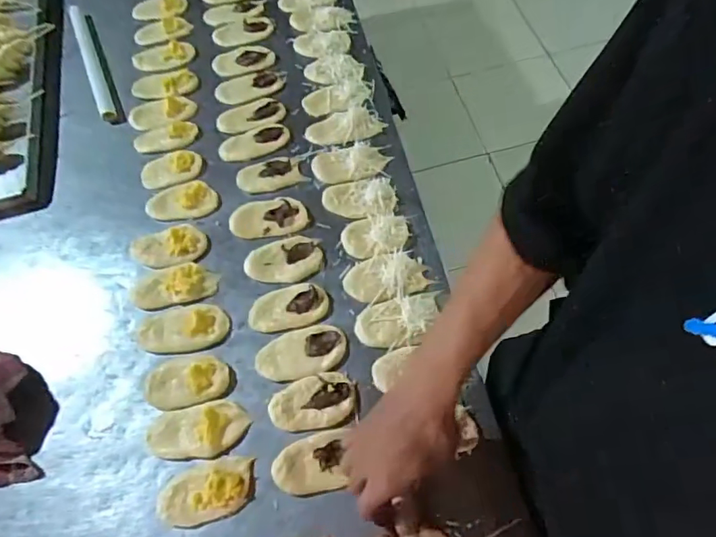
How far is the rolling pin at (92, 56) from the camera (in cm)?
84.3
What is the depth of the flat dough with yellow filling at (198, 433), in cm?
54.2
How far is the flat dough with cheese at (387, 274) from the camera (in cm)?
61.8
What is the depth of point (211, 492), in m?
0.51
